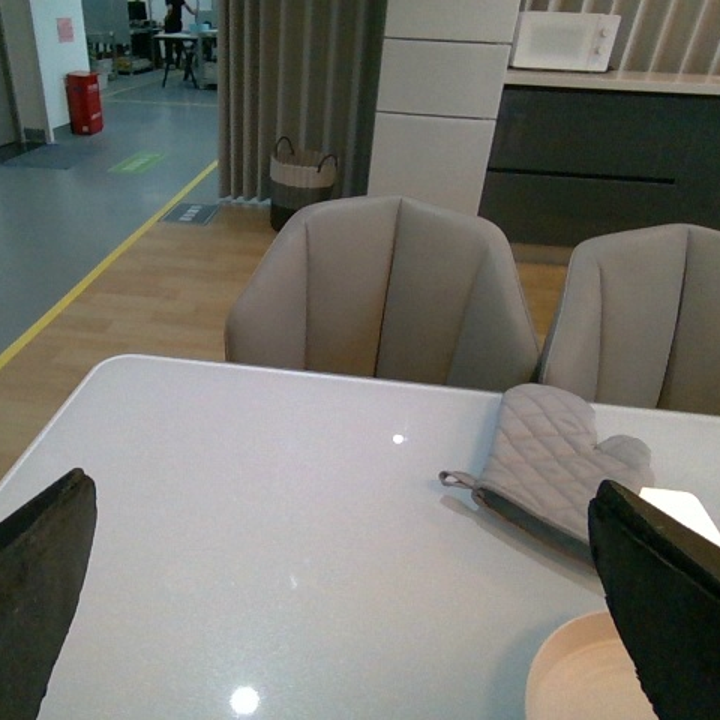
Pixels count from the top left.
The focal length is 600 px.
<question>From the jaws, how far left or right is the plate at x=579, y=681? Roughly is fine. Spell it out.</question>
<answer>Right by twenty centimetres.</answer>
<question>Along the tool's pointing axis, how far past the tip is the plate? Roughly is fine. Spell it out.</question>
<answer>Eighteen centimetres.</answer>
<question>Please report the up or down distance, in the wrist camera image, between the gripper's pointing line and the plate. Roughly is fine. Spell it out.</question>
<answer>Down by thirty-four centimetres.</answer>
